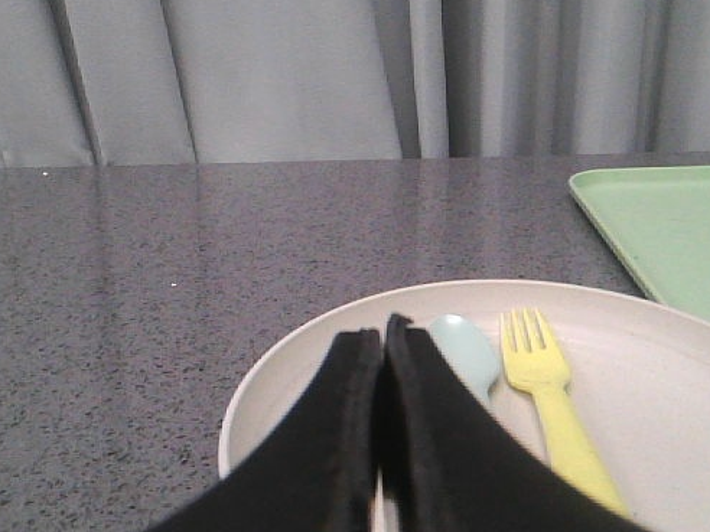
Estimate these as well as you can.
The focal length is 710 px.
does the surface at 33,410 sit further than 7 in away from the lens
(Y/N)
=> Y
Estimate how far from the lens the surface at 691,522 is.
=> Maybe 8.9 in.
the depth at the surface at 315,97?
=> The camera is 25.2 in from the surface at 315,97.
